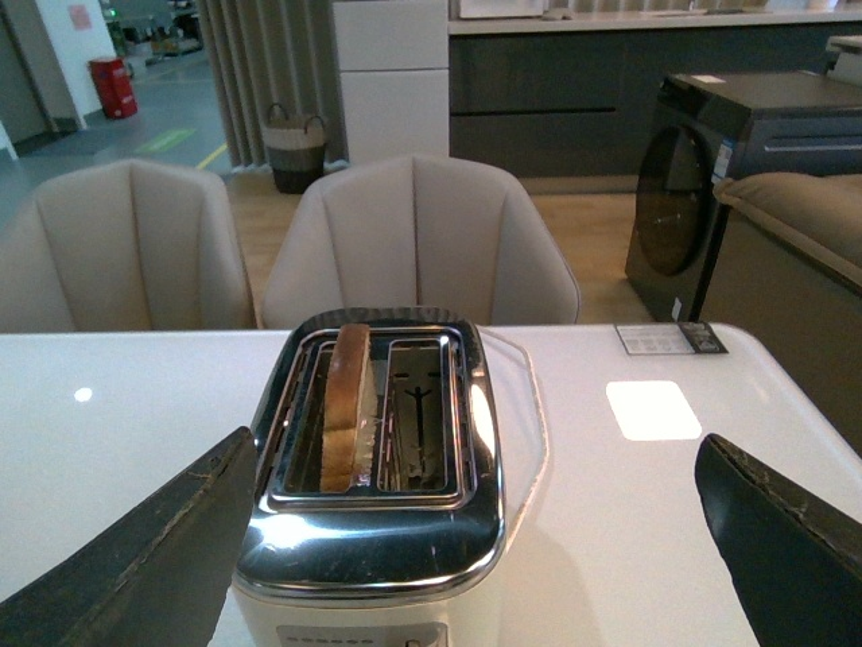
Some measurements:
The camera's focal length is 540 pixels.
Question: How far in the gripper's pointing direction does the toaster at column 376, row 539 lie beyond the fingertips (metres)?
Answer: I'd say 0.10 m.

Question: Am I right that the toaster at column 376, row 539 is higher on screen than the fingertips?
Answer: No.

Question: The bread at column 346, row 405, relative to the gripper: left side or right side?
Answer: The answer is left.

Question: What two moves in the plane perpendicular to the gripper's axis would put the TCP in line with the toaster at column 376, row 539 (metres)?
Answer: Move 0.04 m to the left and 0.15 m down.

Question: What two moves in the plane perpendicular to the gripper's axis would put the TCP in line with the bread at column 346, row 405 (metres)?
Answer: To center the bread at column 346, row 405 on the tool axis, the gripper moves 0.06 m to the left and 0.12 m down.

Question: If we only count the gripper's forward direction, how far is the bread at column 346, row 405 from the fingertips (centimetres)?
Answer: Around 17 cm forward.

